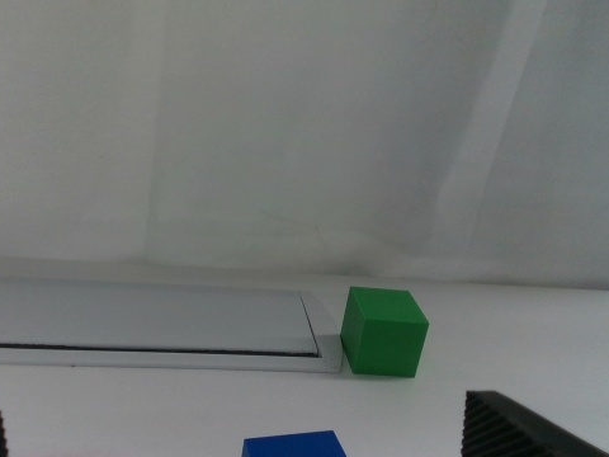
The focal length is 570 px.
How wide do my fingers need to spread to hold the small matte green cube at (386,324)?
6.7 centimeters
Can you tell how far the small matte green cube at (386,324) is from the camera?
42.4 centimeters
